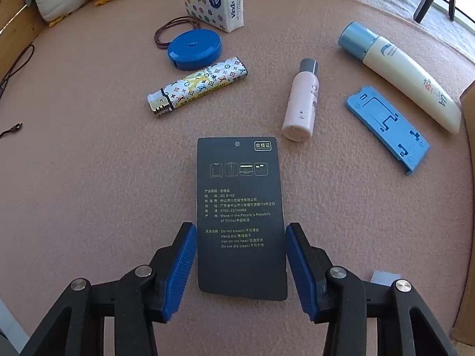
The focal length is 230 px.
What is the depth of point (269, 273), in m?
0.108
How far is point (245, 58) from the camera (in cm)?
18.4
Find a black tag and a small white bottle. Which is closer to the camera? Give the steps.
Black tag: at (241, 247), depth ≈ 11.3 cm
Small white bottle: at (299, 120), depth ≈ 13.6 cm
Compare the depths: 11.3 < 13.6
Closer to the camera: black tag
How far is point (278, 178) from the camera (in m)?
0.125
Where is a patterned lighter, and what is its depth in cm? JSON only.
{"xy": [221, 74], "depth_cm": 16.6}
